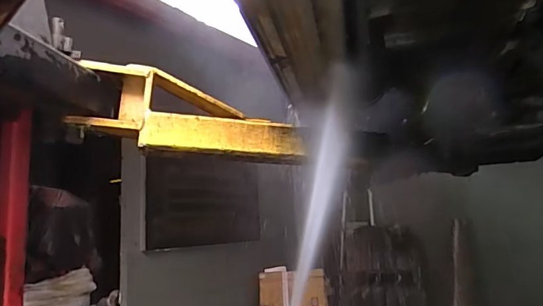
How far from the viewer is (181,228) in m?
2.877

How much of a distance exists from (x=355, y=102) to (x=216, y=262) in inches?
72.83

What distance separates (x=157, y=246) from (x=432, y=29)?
2.009 meters

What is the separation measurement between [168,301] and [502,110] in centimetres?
203.2

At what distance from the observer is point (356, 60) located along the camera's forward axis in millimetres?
988

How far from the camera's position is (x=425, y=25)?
1148mm

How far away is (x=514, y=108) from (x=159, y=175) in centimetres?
204.0

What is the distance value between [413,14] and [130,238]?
78.20 inches

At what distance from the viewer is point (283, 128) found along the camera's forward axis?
37.74 inches

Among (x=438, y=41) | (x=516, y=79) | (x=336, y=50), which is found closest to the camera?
(x=336, y=50)

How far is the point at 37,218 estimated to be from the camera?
0.883 metres

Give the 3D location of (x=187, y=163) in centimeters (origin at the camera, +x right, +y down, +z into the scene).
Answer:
(-55.4, 6.7, 279.1)

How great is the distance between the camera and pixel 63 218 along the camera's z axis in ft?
2.996

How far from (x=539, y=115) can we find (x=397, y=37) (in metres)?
0.745

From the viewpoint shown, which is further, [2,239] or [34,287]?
[34,287]

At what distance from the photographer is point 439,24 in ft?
3.765

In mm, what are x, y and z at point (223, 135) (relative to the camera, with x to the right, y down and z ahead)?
(-103, -38, 916)

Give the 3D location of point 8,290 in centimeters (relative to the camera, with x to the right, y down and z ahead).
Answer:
(-47.7, 25.0, 77.3)

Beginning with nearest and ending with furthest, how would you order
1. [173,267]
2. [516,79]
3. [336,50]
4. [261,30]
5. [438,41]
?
[261,30], [336,50], [516,79], [438,41], [173,267]

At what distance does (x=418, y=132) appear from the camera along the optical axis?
5.552ft

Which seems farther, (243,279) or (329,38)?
(243,279)

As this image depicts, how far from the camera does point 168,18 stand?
2.585m

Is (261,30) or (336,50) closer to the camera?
(261,30)
